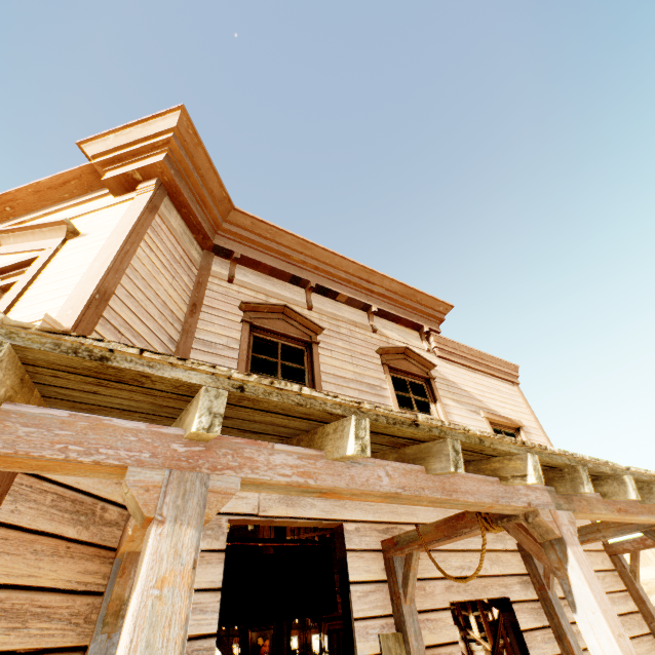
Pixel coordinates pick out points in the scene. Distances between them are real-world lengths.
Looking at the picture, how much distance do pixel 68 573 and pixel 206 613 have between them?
1.07m

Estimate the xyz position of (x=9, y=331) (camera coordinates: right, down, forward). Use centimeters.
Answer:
(-103, 1, 107)

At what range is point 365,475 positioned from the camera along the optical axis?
1.75m

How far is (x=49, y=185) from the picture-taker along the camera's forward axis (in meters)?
4.77

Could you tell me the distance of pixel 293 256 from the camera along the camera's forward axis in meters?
5.91

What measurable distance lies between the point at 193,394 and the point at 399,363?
5.06 metres

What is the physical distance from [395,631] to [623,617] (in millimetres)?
4327

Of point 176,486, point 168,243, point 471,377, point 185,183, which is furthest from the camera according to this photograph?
point 471,377

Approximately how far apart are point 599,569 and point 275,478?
6778 mm

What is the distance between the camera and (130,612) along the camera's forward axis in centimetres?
103

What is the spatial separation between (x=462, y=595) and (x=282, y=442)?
335cm

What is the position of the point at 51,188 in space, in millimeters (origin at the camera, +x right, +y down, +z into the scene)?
(-4025, -2032, 4804)

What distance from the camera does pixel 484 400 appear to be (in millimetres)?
6818

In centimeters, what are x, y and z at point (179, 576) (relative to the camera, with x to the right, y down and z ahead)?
(-50, 84, 111)

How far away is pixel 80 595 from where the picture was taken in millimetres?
2200

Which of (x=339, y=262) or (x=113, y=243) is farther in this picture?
(x=339, y=262)

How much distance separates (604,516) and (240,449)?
324 centimetres

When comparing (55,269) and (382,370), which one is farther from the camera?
(382,370)

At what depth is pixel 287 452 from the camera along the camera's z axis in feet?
5.26

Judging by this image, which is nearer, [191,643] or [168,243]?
[191,643]

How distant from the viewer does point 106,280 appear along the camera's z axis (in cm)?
307

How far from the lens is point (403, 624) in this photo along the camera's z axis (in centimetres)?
312

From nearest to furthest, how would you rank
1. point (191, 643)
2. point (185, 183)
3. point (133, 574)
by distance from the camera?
point (133, 574)
point (191, 643)
point (185, 183)
